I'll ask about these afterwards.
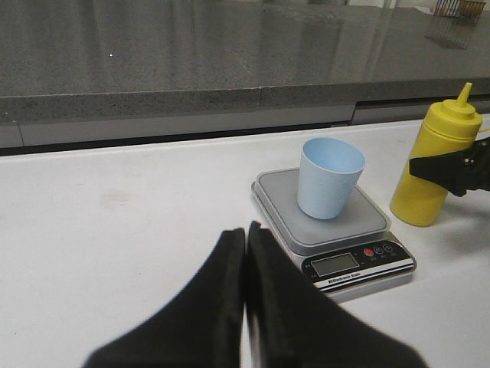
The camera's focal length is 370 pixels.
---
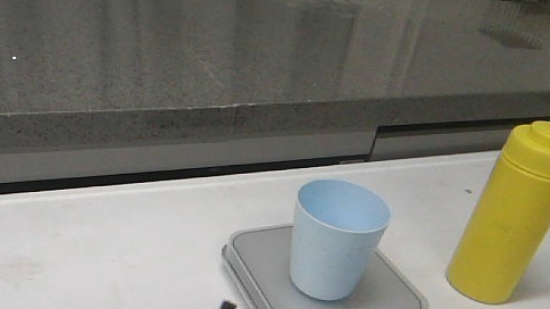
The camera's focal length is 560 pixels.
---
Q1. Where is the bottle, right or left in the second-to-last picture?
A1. right

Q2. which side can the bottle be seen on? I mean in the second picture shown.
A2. right

